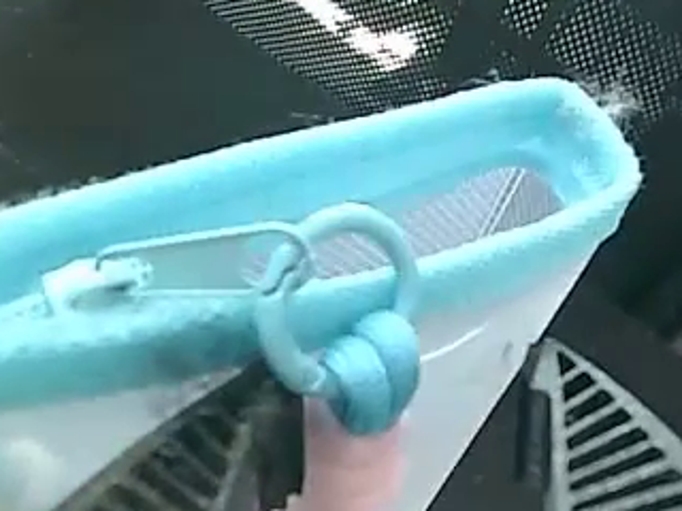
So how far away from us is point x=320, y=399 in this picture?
0.128 meters

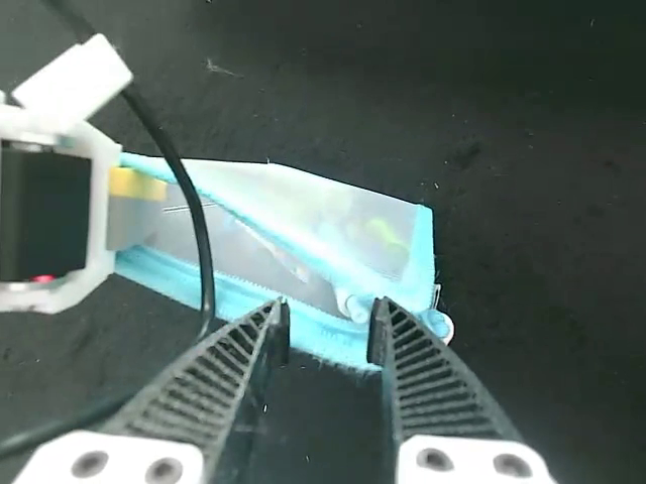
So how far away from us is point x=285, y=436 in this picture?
0.288 meters

